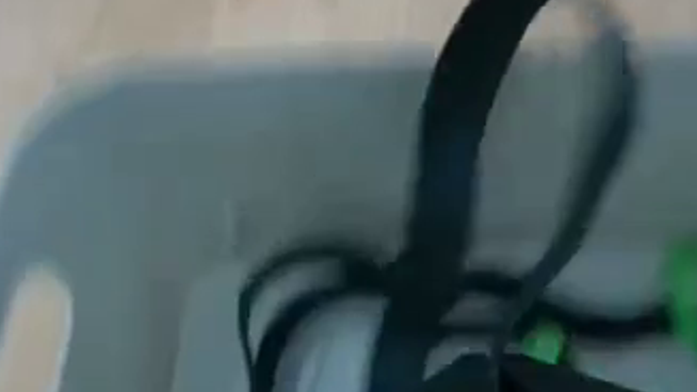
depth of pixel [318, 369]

Roughly 7.6 in from the viewpoint.

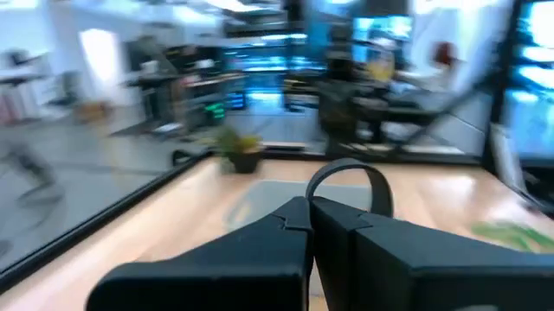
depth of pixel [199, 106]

Roughly 181.3 in from the viewpoint.

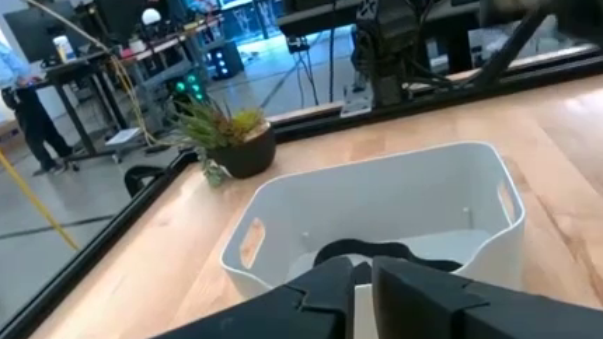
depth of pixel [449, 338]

Roughly 2.4 in from the viewpoint.

